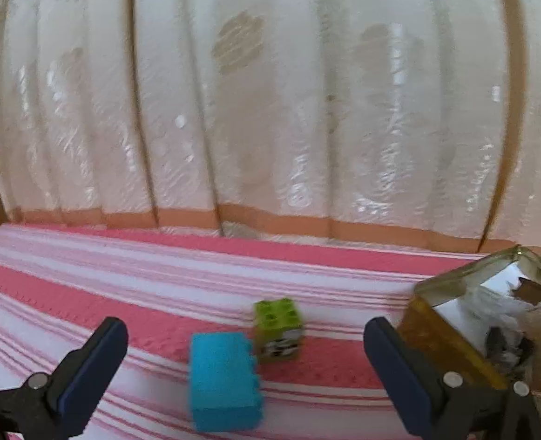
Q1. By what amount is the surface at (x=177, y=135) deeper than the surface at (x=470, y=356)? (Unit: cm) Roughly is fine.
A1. 19

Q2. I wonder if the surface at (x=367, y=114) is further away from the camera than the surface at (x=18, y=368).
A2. yep

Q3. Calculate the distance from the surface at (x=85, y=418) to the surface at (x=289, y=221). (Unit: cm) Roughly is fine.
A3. 34

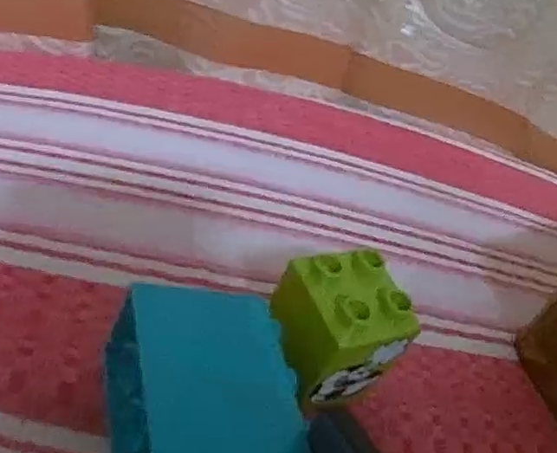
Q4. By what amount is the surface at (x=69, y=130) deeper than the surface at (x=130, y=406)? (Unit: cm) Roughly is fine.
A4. 11

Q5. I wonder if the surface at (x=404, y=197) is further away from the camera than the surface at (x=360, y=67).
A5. nope

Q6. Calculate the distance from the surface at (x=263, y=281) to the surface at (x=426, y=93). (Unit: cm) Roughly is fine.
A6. 21

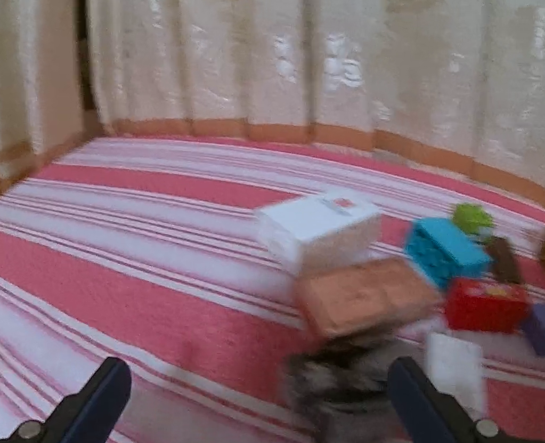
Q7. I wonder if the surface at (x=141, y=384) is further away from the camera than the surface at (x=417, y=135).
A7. nope

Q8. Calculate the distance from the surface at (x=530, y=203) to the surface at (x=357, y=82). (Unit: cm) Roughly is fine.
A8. 32

